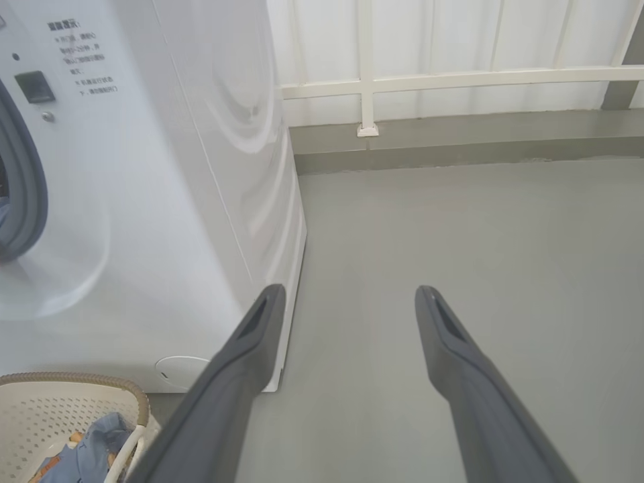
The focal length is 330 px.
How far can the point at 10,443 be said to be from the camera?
0.440 meters

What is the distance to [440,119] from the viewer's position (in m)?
1.069

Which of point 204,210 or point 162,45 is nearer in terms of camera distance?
point 162,45

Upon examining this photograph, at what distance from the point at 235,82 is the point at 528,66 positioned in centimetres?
95.1

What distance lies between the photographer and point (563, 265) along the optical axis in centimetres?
60.7

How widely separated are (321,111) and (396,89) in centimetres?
25.5

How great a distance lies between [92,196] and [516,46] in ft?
3.569

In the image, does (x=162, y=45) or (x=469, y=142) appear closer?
(x=162, y=45)

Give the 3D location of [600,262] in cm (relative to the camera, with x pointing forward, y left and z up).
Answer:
(60.2, -53.9, -4.1)

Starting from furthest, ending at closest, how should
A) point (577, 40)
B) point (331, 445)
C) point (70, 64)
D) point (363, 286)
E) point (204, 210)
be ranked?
point (577, 40) > point (363, 286) > point (331, 445) > point (204, 210) > point (70, 64)

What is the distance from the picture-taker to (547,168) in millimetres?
879

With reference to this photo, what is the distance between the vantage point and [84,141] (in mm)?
252

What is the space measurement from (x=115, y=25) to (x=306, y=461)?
18.86 inches

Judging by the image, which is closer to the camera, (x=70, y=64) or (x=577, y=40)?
(x=70, y=64)

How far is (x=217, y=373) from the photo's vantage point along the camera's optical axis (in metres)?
0.066

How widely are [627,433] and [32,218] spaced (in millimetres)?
716

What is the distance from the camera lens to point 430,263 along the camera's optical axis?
662 mm

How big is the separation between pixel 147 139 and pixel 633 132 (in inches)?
47.53

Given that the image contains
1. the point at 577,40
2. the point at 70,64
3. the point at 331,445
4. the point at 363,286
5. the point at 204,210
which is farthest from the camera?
the point at 577,40

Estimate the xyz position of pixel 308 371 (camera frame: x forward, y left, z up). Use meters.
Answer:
(0.518, 0.020, -0.204)

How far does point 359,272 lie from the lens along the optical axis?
2.198ft

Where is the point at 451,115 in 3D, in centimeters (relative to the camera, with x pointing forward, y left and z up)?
(107.6, -43.1, 41.8)

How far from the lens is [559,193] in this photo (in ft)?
2.563
